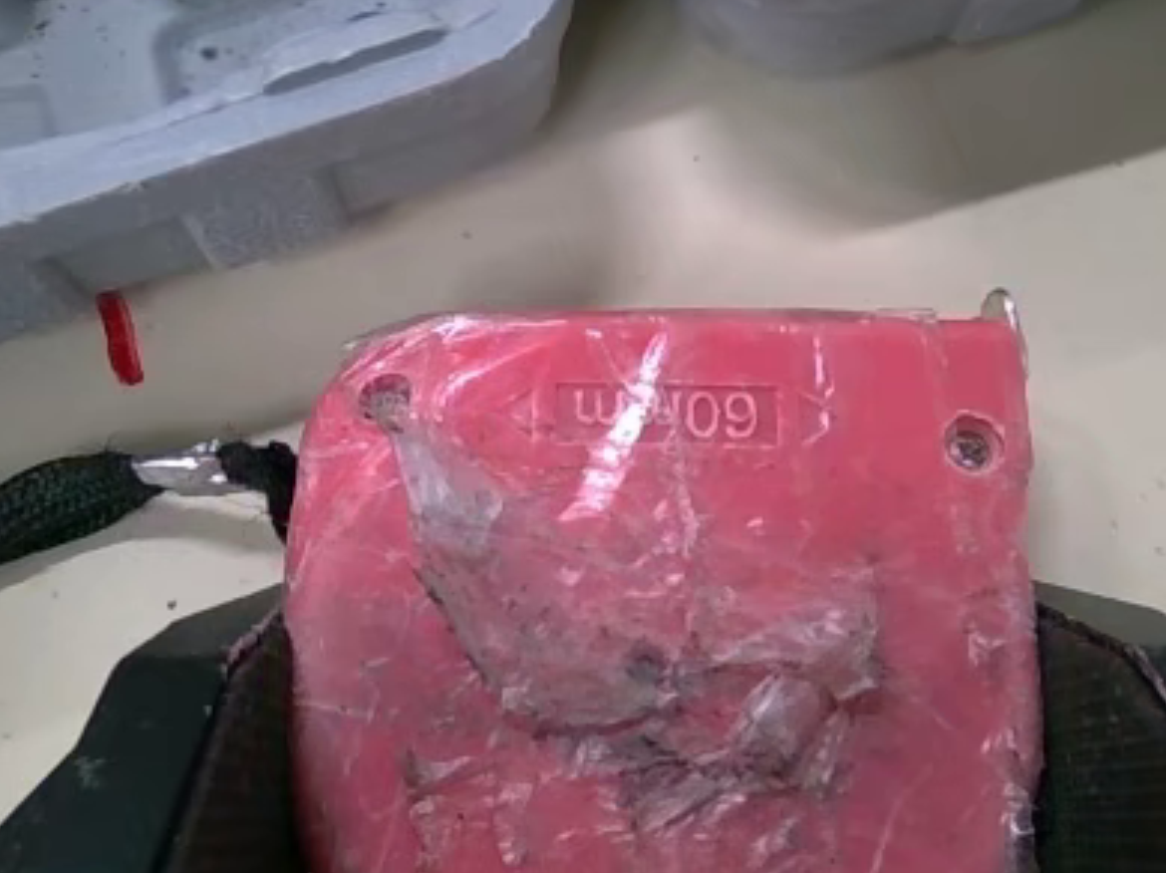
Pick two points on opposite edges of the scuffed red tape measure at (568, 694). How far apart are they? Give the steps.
Actual span ~ 5.4 cm
Opposite edges: (296, 702), (1034, 683)
Span in pixels = sqrt((1034 - 296)**2 + (702 - 683)**2) = 738 px
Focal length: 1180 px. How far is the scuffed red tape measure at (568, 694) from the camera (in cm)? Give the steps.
Depth = focal length * actual span / span in pixels = 1180 * 5.4 / 738 = 8.6 cm
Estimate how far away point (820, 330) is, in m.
0.09
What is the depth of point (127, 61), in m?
0.12
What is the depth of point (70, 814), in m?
0.07
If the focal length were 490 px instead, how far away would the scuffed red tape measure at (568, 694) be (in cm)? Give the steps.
Depth = focal length * actual span / span in pixels = 490 * 5.4 / 738 = 3.6 cm
